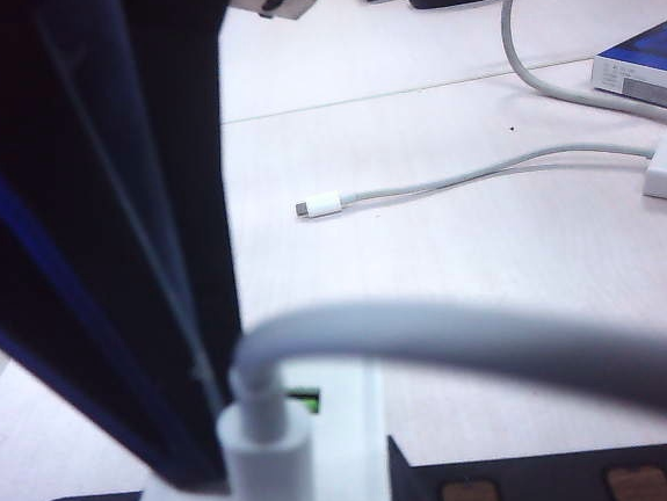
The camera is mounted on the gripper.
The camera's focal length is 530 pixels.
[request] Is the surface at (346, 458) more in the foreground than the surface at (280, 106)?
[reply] Yes
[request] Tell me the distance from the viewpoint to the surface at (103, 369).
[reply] About 6.3 cm
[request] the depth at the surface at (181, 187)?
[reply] About 6.4 cm
